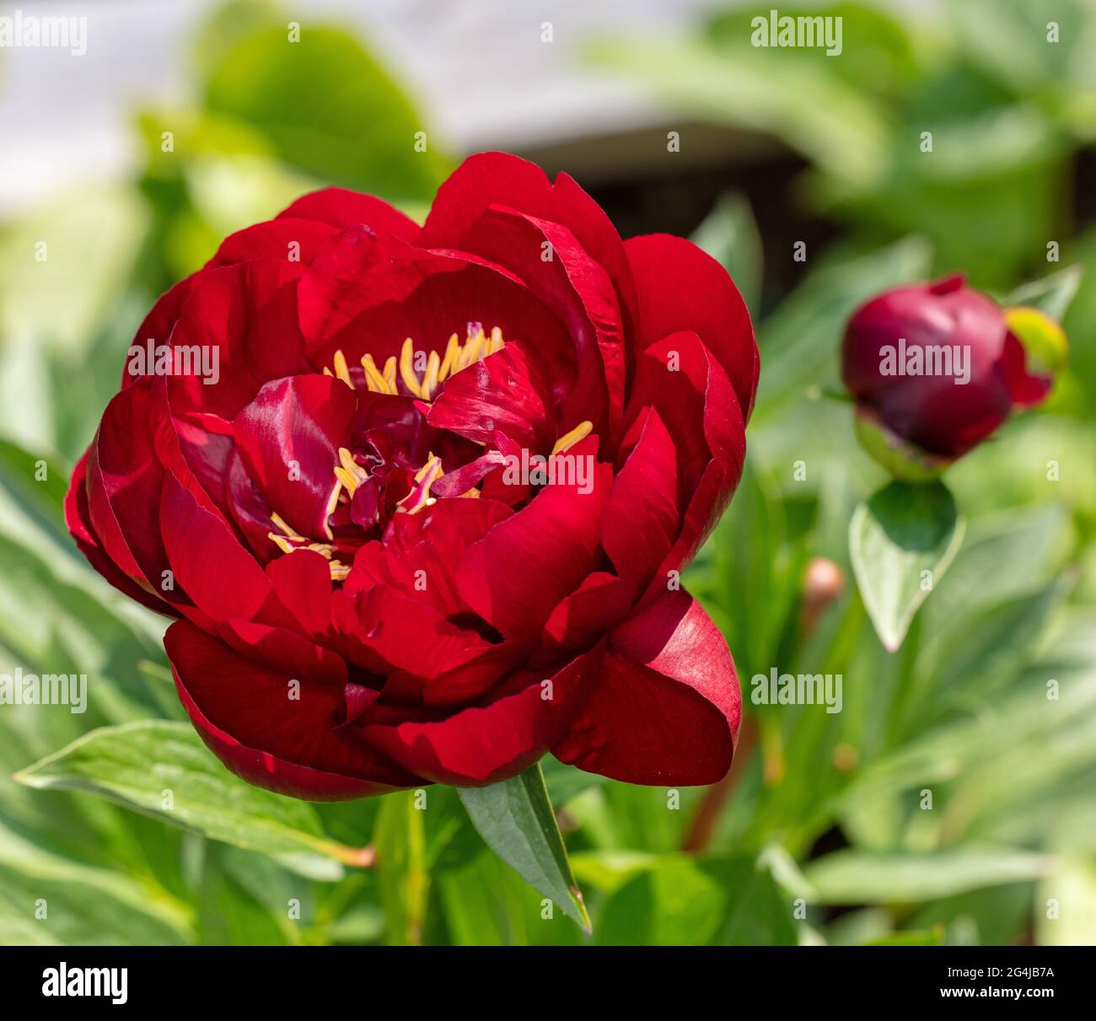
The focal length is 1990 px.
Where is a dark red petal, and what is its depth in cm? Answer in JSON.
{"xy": [275, 722], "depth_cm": 32.8}
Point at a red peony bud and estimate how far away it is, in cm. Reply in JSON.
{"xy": [942, 370], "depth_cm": 39.2}
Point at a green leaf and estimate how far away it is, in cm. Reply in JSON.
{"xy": [190, 790], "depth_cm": 37.3}
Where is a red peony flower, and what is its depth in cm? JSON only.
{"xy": [434, 487], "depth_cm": 34.6}
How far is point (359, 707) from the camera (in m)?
0.325
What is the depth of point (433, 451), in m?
0.362
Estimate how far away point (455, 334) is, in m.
0.368
